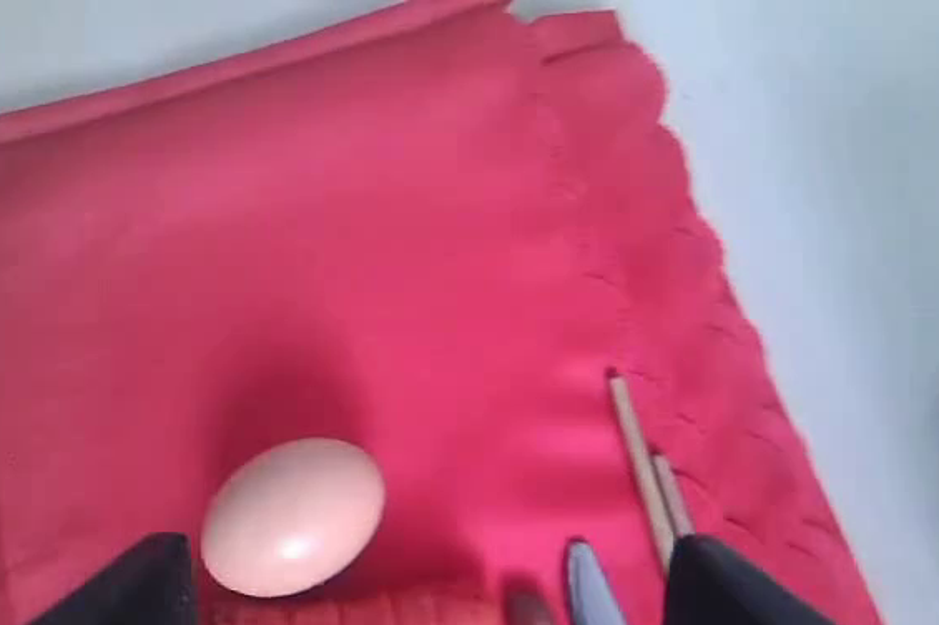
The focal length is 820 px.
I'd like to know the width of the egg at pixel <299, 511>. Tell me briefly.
Approximately 57 mm.
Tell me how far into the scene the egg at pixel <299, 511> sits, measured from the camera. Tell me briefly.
235 mm, roughly.
